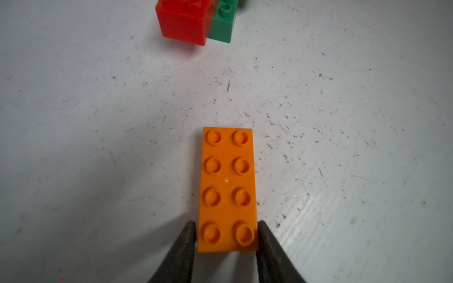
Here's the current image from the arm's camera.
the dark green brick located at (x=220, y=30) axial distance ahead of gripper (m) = 0.100
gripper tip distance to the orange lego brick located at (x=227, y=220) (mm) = 15
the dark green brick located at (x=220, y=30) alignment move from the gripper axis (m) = left 0.004 / up 0.104
